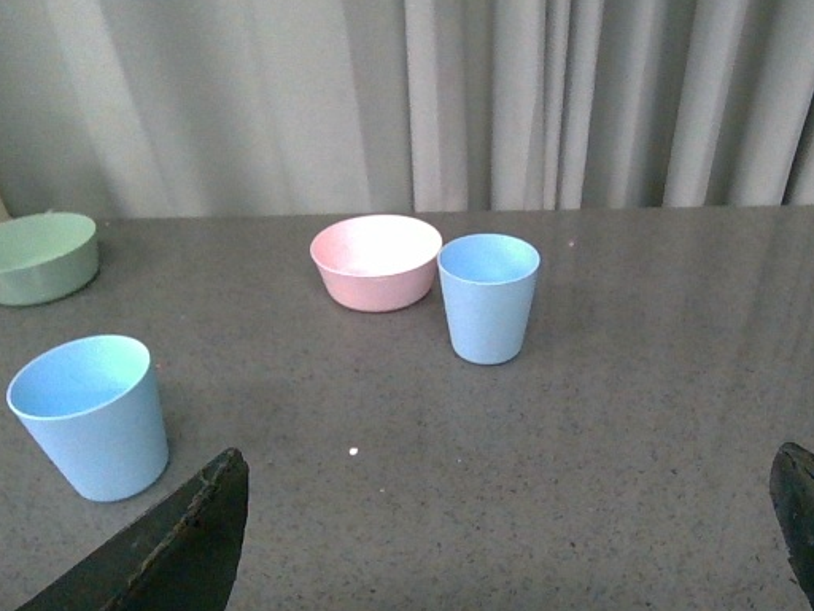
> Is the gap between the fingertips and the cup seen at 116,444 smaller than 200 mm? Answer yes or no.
No
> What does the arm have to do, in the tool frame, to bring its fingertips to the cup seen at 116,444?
Left 204 mm, down 174 mm, forward 203 mm
